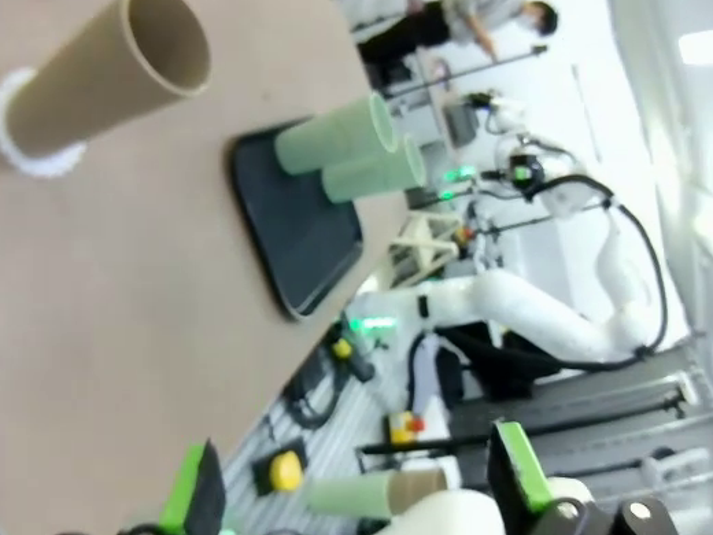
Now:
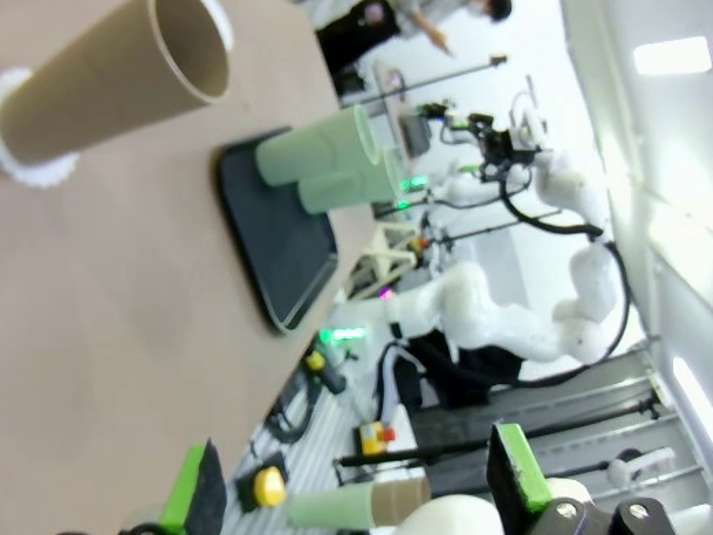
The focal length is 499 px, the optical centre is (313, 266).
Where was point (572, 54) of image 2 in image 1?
[618, 43]
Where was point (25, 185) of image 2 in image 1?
[30, 177]
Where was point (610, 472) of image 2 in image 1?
[643, 471]
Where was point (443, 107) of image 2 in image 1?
[488, 97]
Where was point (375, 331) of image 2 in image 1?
[404, 320]
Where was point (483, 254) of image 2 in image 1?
[527, 246]
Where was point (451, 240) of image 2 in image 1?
[498, 231]
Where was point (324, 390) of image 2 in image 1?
[352, 378]
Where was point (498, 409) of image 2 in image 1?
[541, 403]
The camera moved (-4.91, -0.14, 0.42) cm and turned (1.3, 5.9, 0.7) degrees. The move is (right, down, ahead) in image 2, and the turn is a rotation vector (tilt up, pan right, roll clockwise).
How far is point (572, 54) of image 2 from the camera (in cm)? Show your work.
In image 1: (618, 43)
Lens distortion: too large to triangulate
Estimated depth ~ 328.0 cm
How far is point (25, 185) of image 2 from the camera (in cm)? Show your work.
In image 1: (30, 177)
Lens distortion: too large to triangulate
Estimated depth ~ 32.1 cm
